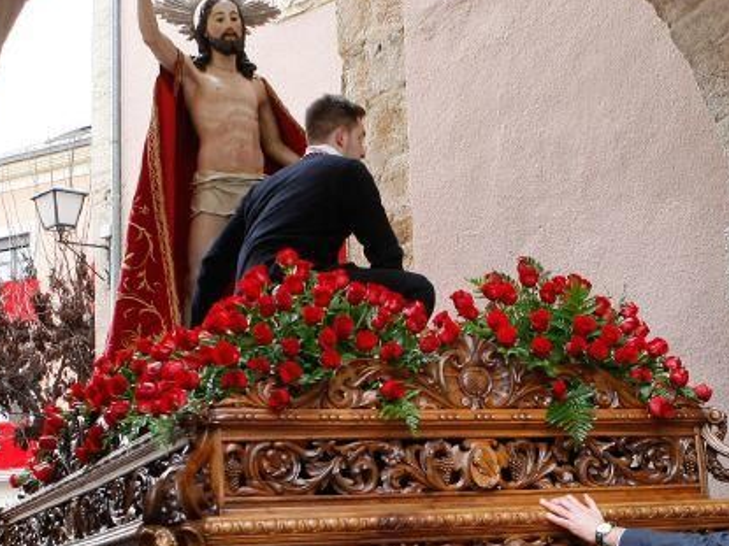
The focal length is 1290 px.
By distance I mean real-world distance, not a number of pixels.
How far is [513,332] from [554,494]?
1.29ft

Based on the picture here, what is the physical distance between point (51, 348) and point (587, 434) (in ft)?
29.1

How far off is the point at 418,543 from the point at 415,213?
392 centimetres

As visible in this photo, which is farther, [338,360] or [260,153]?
[260,153]

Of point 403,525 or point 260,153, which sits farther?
point 260,153

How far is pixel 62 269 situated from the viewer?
14268 millimetres

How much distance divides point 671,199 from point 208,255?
194cm

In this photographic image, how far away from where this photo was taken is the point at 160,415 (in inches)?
106

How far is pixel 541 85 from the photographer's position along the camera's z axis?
5.88 meters

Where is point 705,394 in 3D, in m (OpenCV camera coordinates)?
(0.86, 0.31, 3.22)

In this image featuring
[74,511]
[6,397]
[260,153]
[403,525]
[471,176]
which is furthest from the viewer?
[6,397]

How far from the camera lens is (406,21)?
6818mm

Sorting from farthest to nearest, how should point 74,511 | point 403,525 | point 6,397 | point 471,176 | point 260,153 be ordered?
point 6,397
point 471,176
point 260,153
point 74,511
point 403,525

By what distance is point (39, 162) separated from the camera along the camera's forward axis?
752 inches

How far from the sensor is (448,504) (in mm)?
2802

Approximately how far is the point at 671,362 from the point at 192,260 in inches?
75.1

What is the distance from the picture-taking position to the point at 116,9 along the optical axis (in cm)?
1224

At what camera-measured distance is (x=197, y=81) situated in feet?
15.5

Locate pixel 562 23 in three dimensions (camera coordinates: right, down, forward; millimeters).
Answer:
(888, -1109, 5813)

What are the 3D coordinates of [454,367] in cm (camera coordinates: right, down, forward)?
(21, 22, 298)

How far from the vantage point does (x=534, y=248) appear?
5.80m

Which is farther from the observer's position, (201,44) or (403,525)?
(201,44)

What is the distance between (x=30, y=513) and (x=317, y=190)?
1.30 m
